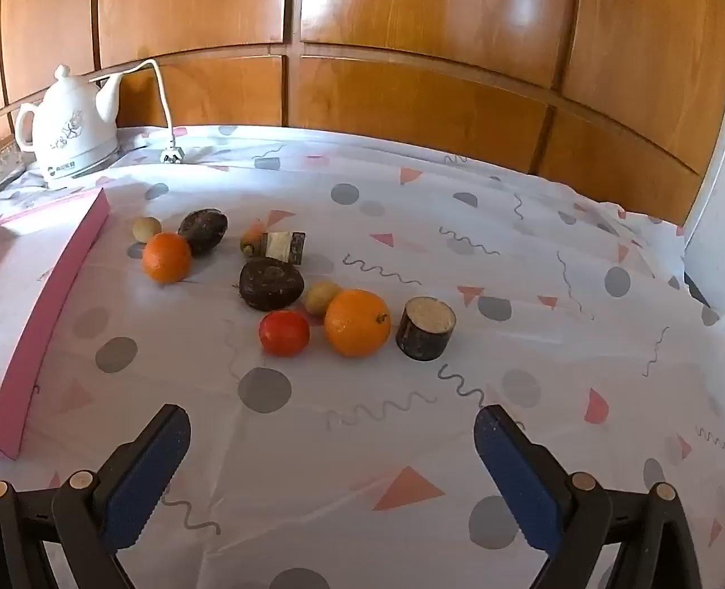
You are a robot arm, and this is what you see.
<question>Tell me how far into the scene the spot at [517, 400] sits, measured from the camera. Round it. Write numbers in words.</question>
<answer>twenty centimetres</answer>
<question>Which one is less deep in the scene, the spot at [434, 349] or the spot at [355, 442]?</question>
<answer>the spot at [355, 442]</answer>
<question>Is the spot at [389, 342] more distant from the camera than 50 centimetres? (yes/no)</question>
<answer>no</answer>
<question>What is the distance between the camera and the spot at [219, 585]? Round it. Write numbers in words.</question>
<answer>ten centimetres</answer>
<question>the depth at the spot at [435, 363]? Round it. Write numbers in words.</question>
<answer>twenty-two centimetres</answer>
